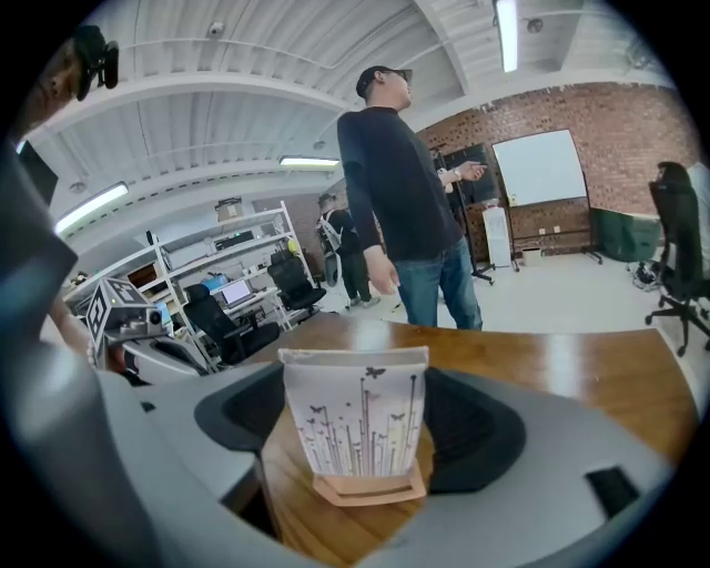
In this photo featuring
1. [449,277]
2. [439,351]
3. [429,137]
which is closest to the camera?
[439,351]

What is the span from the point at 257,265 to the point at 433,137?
10.955 feet

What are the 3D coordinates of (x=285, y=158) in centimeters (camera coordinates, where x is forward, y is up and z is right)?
(191.4, 169.9, -94.6)

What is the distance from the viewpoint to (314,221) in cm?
459.9

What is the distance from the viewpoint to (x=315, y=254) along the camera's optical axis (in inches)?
203.55

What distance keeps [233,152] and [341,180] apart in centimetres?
232.1

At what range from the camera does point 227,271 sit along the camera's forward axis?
9.940 ft

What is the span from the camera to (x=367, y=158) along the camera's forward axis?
533 mm

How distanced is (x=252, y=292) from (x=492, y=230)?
3.29m

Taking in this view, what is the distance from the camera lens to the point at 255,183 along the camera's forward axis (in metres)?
2.58

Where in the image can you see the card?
[355, 399]

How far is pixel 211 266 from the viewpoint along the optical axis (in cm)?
208.8

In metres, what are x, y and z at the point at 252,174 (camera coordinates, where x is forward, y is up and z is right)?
(2.512, 1.968, -1.883)

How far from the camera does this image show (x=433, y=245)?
1.955 ft

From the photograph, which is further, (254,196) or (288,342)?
(254,196)

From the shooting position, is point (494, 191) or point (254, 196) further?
point (254, 196)

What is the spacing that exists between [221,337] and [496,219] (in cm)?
329.8

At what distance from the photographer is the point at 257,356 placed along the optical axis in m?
0.50
